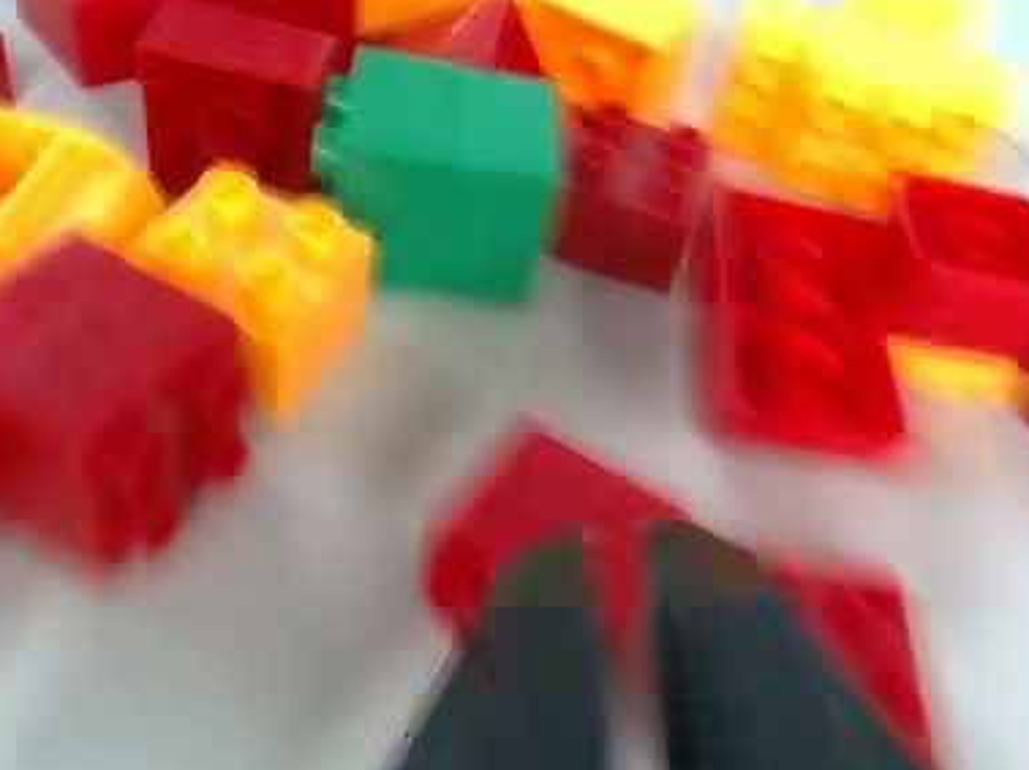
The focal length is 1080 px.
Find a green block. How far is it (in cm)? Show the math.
Location: (439, 156)
Opposite edges: (314, 154), (555, 201)
Size in pixels = √((555 - 314)² + (201 - 154)²) = 246 px
Real size ≈ 4.1 cm
Distance = focal length × real size / size in pixels = 1080 × 4.1 / 246 = 18.0 cm
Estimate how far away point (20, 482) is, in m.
0.138
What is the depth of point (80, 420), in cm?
12.9
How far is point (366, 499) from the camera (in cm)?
16.8
